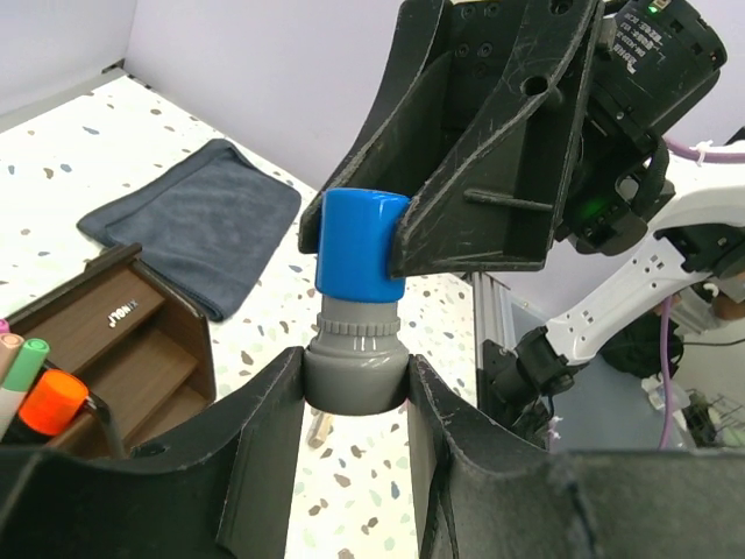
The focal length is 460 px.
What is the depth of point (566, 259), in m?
0.896
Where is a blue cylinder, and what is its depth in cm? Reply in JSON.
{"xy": [357, 218], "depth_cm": 12.4}
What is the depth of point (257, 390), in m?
0.103
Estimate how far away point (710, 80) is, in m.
0.237
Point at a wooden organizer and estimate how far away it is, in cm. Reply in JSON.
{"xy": [148, 363], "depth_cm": 35.8}
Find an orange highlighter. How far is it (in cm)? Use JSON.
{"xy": [55, 401], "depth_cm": 25.7}
